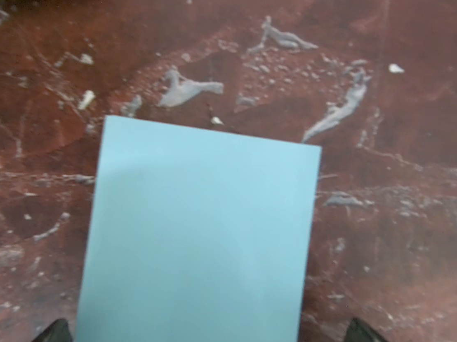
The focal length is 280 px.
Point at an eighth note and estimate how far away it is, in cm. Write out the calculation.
Location: (199, 248)
Opposite edges: (89, 231), (306, 263)
Size in the image = √((306 - 89)² + (263 - 231)²) = 219 px
Real size ≈ 7.7 cm
Distance from the camera = focal length × real size / size in the image = 280 × 7.7 / 219 = 9.8 cm
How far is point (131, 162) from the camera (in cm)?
9.9
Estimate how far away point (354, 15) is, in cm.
11.4
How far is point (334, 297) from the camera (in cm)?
10.9
